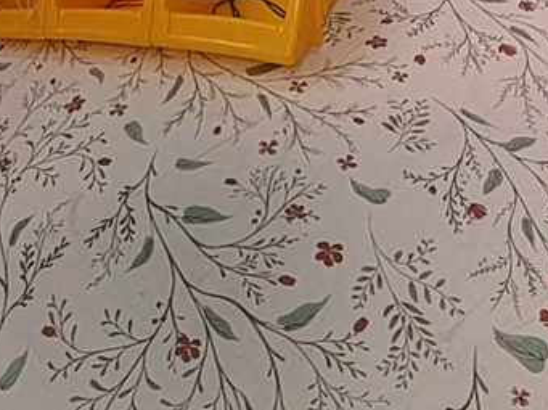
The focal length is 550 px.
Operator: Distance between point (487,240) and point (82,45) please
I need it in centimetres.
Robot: 39.2 cm
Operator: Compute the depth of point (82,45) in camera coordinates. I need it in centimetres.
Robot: 48.3 cm
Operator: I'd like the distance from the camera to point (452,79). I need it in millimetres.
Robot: 384 mm
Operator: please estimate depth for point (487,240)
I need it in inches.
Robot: 11.9 in
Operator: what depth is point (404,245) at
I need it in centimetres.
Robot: 30.7 cm
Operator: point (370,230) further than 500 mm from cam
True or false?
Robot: false
